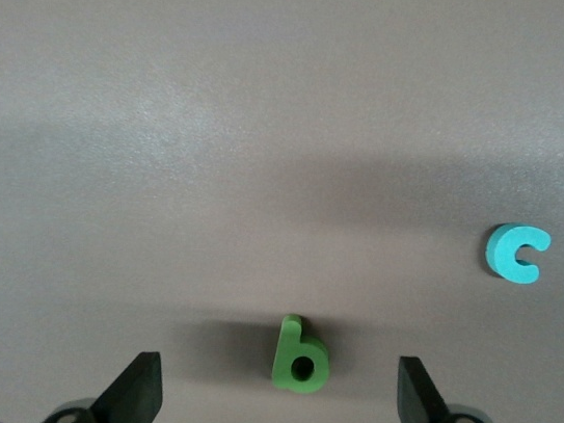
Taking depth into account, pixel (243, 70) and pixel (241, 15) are 2.2 centimetres apart.
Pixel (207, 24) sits 16.9 centimetres from the camera.
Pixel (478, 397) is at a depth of 18.0 centimetres.
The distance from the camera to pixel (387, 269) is 17.6 centimetres.
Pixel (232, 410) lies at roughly 19.0 centimetres from the camera.
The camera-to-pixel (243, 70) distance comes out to 17.0 centimetres.
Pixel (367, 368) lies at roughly 18.3 centimetres from the camera.
